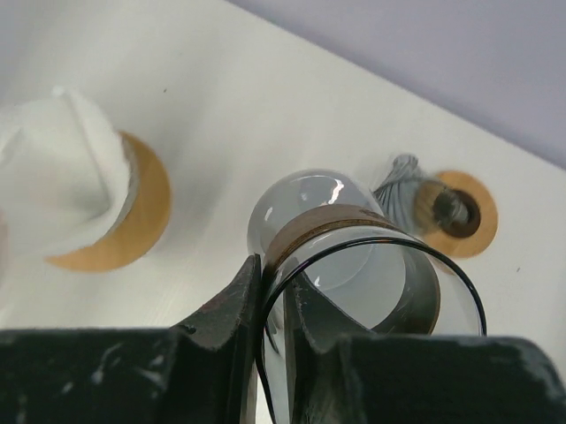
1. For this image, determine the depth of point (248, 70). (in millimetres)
Roughly 472 mm
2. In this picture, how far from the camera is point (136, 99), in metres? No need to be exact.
Roughly 0.44 m
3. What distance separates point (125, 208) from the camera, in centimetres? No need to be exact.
Roughly 23 cm
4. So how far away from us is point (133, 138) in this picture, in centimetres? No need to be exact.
Roughly 29 cm
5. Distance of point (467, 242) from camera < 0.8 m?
Yep
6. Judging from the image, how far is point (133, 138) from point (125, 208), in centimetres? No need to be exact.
Roughly 9 cm
